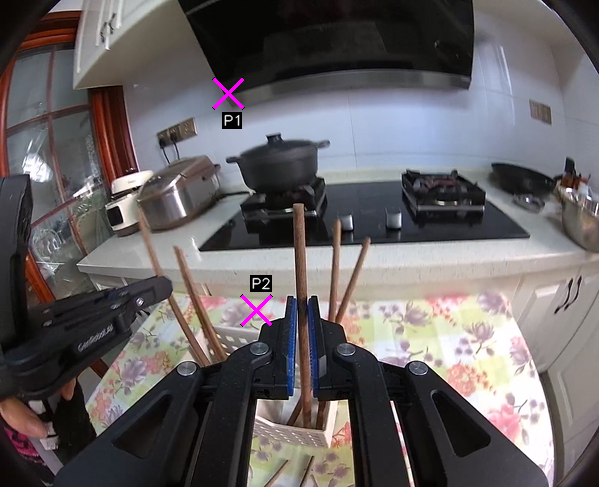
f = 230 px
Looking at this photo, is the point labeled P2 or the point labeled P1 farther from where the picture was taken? point labeled P1
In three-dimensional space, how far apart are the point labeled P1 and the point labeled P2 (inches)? 29.4
